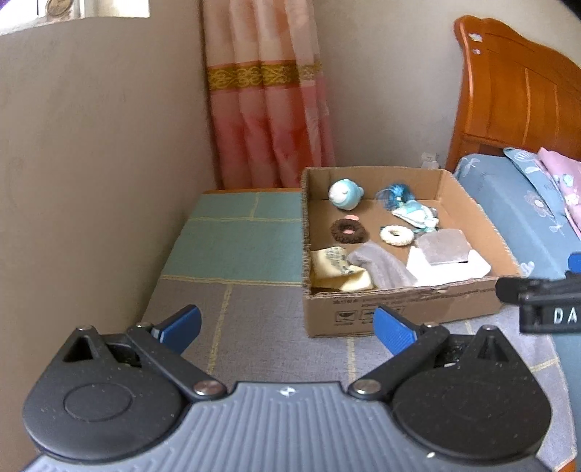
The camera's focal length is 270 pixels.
Checking: how far is the blue floral bedsheet near (508, 218) from my camera right now?
65 centimetres

Checking: how far is the grey cloth near (381, 267) from my camera right now?
29 centimetres

Checking: how far is pixel (200, 223) from my camera right now?
44 centimetres

Checking: how far is the white cloth near (450, 269) from my camera right now?
30 centimetres

Checking: how far is pixel (500, 341) from my camera right now?
7 centimetres

Checking: how far is the brown scrunchie near (349, 231) from my camera right now?
38 centimetres

The pink curtain near (269, 109) vs the yellow printed cloth near (336, 269), which is nearer the lens?
the yellow printed cloth

